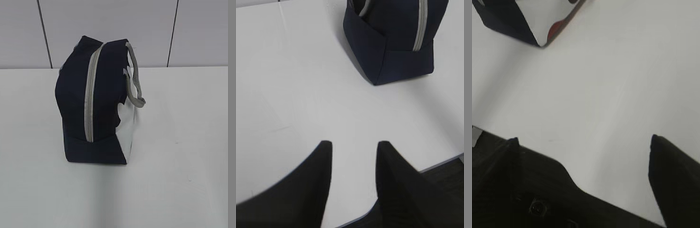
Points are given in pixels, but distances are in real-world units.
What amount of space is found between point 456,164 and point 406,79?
3.409ft

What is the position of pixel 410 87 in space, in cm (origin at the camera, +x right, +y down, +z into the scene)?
(13.0, -5.8, 50.1)

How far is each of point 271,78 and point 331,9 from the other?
1.029 ft

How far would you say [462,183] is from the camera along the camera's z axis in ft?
4.25

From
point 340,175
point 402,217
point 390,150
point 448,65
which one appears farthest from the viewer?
point 448,65

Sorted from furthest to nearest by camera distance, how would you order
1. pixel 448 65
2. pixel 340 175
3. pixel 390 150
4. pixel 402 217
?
pixel 448 65
pixel 340 175
pixel 390 150
pixel 402 217

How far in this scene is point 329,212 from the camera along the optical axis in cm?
34.2

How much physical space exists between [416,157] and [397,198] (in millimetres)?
339

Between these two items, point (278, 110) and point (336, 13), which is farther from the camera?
point (336, 13)

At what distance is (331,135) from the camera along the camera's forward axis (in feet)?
1.37

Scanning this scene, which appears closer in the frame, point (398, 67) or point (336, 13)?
point (398, 67)

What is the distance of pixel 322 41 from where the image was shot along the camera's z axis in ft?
1.91

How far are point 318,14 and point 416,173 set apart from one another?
65.4 centimetres

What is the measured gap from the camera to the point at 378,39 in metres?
0.43

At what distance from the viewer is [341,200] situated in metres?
0.35

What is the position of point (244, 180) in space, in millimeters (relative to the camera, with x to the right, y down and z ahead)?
(-160, 102, 365)

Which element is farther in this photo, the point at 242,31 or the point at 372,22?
the point at 242,31

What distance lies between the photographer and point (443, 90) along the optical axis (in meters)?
0.50

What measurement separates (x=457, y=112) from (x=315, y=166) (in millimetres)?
437

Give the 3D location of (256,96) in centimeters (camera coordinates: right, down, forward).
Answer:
(-18.5, -3.6, 46.7)

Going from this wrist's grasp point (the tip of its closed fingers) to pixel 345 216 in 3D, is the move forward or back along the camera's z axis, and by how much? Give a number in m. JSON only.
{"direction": "forward", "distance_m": 0.219}

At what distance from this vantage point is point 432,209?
0.211 feet

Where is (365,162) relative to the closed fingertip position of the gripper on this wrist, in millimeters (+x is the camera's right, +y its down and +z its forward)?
(22, 53, 269)

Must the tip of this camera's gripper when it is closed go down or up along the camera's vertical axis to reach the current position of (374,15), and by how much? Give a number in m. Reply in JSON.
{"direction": "up", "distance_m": 0.204}

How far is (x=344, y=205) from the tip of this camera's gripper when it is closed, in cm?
25.1

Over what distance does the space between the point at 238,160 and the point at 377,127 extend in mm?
241

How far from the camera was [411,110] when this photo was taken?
1.515 ft
